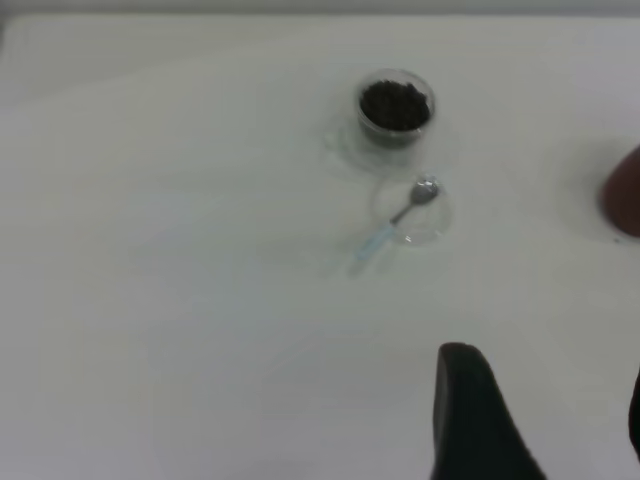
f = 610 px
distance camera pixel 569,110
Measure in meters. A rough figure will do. 0.74
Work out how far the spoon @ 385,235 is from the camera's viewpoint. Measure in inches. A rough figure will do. 25
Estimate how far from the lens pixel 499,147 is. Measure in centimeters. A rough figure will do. 70
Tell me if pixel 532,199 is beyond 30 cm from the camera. Yes.
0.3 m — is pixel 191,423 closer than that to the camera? No.
